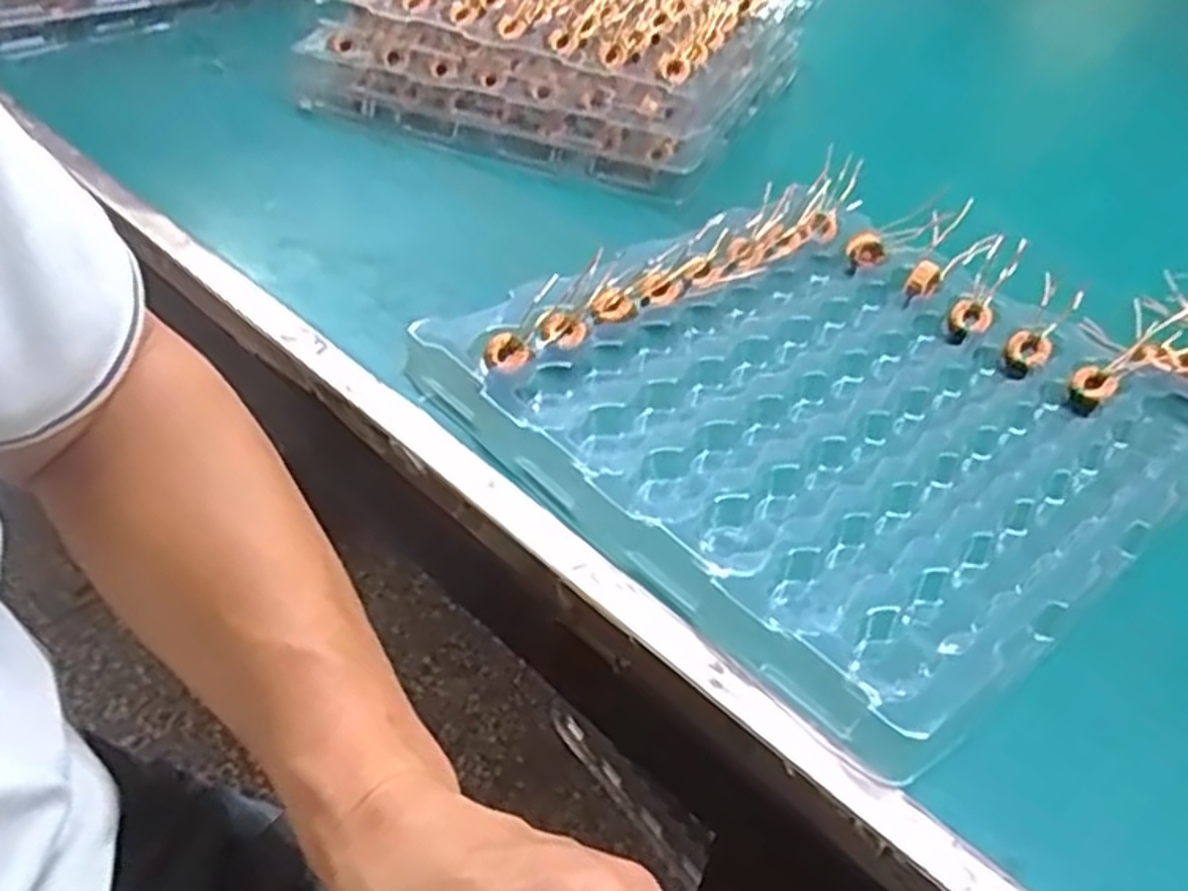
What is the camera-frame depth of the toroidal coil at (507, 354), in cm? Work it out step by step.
Edges: (482, 352), (532, 352)
Real span across the view ≈ 2.3 cm
Span in pixels = 532 - 482 = 50 px
Focal length ≈ 940 px
Distance from the camera = focal length * real span / span in pixels = 940 * 2.3 / 50 = 43.2 cm
